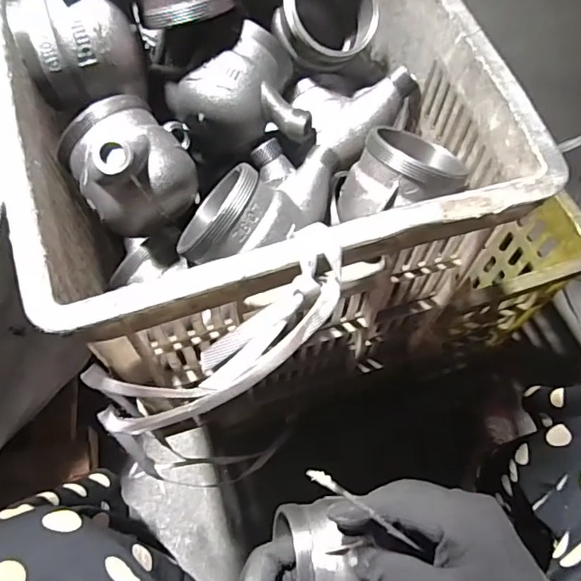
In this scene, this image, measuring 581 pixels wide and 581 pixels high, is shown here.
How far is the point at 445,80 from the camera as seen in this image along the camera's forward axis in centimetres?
40.6

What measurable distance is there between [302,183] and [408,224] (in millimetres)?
116

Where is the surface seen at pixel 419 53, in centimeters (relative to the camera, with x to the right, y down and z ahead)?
(10.5, -19.0, 43.3)

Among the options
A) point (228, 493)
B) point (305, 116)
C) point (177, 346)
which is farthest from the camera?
point (228, 493)

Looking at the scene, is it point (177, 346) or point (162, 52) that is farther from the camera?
point (162, 52)

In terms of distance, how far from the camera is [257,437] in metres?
0.779

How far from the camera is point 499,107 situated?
351 millimetres

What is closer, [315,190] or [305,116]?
[315,190]

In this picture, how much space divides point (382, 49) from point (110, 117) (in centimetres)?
26.0

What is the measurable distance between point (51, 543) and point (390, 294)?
11.82 inches

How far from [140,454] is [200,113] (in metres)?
0.300

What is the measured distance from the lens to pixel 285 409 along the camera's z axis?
700 millimetres

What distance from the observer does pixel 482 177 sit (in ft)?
1.247

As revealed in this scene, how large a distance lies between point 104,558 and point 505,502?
49.3 centimetres

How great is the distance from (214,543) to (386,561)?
1.677 ft

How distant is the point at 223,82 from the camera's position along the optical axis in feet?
1.329

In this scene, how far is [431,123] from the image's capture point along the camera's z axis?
1.442 feet

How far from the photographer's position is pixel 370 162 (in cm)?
37.9

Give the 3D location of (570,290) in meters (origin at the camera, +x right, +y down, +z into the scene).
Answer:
(0.522, 0.003, 0.954)

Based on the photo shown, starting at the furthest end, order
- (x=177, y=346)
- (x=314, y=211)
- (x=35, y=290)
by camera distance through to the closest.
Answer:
1. (x=314, y=211)
2. (x=177, y=346)
3. (x=35, y=290)

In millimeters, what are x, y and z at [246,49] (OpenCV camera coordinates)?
(-34, -187, 419)

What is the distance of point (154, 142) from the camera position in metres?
0.373

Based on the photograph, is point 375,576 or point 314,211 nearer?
point 375,576
